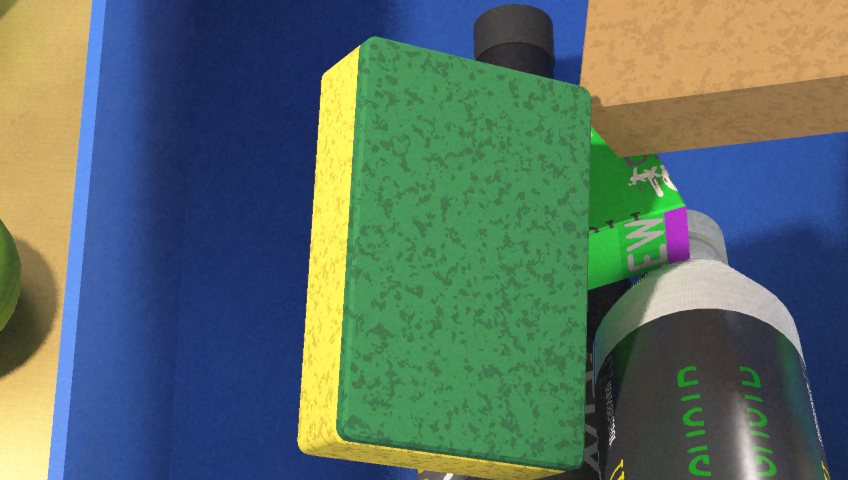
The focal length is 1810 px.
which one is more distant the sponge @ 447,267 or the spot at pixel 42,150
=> spot at pixel 42,150
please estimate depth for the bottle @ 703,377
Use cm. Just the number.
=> 50.4
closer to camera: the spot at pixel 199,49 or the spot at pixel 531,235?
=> spot at pixel 531,235
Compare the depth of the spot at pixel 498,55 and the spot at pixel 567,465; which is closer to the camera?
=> spot at pixel 567,465
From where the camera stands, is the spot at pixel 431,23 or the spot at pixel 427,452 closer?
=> spot at pixel 427,452
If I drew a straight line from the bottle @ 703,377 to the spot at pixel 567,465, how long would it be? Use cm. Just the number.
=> 4.5
